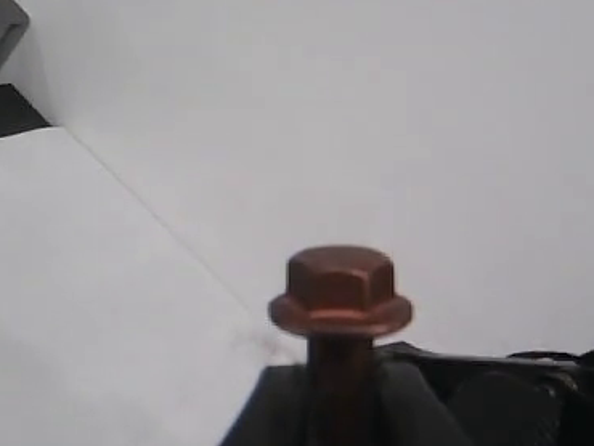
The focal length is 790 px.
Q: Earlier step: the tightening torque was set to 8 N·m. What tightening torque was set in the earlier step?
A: The tightening torque was set to 8 N·m.
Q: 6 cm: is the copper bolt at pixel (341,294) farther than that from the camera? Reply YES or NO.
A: YES
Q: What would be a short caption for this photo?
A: Hex flange bolt held upright in a gripper
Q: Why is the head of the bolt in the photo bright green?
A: The bolt's head isn't green; it is a reddish-copper color.
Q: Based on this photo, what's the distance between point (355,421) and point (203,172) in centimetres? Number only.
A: 69.0
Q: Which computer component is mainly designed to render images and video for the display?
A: The graphics processing unit, or GPU, is mainly designed for that.
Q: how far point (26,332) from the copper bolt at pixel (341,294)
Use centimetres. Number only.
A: 54.6
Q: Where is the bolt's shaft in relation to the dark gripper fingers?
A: The bolt's shaft is between the dark gripper fingers.
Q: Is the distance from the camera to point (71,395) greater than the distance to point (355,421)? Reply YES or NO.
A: YES
